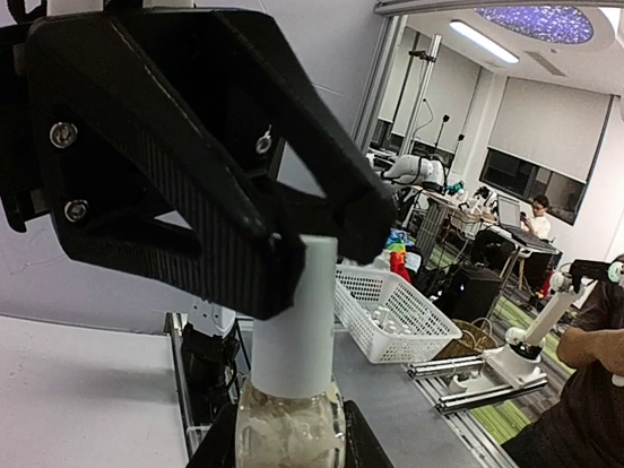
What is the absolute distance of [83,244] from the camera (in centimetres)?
8.9

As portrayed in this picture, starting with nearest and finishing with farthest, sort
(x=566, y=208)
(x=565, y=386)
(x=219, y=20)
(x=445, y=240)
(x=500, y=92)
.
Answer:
1. (x=219, y=20)
2. (x=565, y=386)
3. (x=445, y=240)
4. (x=566, y=208)
5. (x=500, y=92)

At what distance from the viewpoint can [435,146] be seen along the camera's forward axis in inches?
205.76

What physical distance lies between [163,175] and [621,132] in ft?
18.226

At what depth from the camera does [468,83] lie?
4988mm

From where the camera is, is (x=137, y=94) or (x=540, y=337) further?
(x=540, y=337)

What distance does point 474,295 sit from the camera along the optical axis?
2670mm

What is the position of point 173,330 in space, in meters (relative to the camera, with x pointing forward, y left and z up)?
(0.741, 0.283, -0.201)

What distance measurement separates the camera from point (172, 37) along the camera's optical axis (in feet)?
0.309

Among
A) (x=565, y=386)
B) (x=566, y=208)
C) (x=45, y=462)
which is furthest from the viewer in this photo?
(x=566, y=208)

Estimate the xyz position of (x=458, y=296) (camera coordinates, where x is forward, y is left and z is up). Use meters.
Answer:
(2.672, -1.075, -0.463)

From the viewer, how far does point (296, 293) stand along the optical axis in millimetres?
70

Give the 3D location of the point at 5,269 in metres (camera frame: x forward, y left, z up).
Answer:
(0.583, 0.596, -0.076)

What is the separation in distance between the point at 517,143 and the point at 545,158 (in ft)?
1.743

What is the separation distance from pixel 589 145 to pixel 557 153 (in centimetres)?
49.6

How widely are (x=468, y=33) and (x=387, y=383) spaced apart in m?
4.399

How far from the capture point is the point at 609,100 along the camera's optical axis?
382.9 centimetres

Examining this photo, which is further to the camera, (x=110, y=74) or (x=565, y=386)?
(x=565, y=386)

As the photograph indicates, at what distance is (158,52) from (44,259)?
704 millimetres

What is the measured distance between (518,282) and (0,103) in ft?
15.777

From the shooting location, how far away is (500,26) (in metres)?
3.122

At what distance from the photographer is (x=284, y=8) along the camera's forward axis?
0.601 metres

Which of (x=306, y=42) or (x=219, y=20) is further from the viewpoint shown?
(x=306, y=42)
